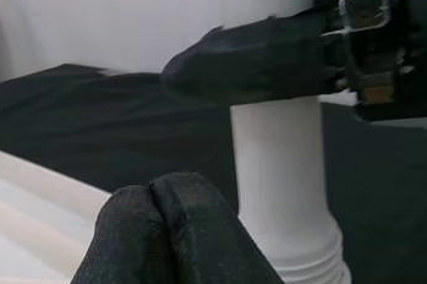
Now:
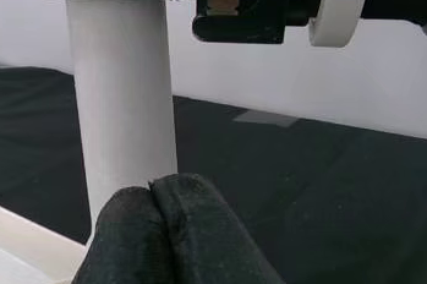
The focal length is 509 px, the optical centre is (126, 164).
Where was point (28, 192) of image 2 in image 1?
hidden
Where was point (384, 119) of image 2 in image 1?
out of view
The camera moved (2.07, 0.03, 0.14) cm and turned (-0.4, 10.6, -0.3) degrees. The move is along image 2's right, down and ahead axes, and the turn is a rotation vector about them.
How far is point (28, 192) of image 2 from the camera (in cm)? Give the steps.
Same point in image 1: hidden, so can't triangulate
Depth ≈ 41.7 cm
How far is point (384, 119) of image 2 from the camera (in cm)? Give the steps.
Same point in image 1: out of view, so can't triangulate
Depth ≈ 47.9 cm
